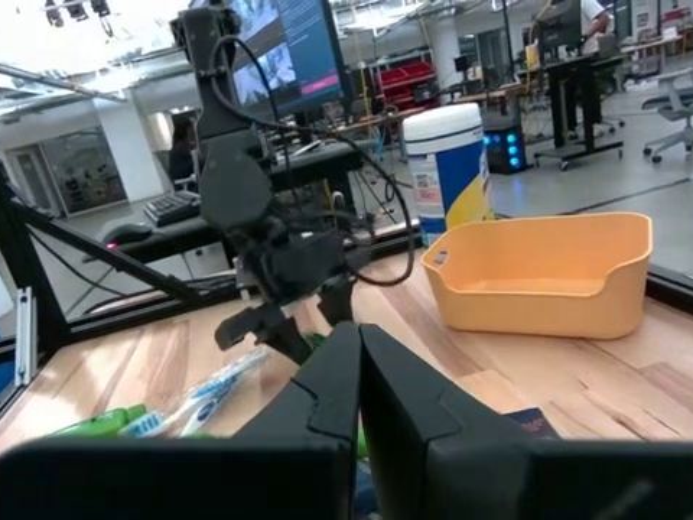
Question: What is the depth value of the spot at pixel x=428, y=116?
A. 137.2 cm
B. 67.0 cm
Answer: B

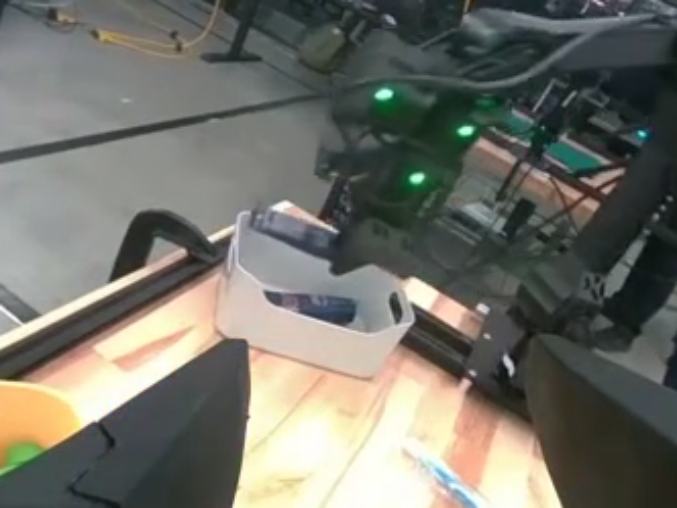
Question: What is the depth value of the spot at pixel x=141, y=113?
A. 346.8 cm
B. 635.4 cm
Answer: A

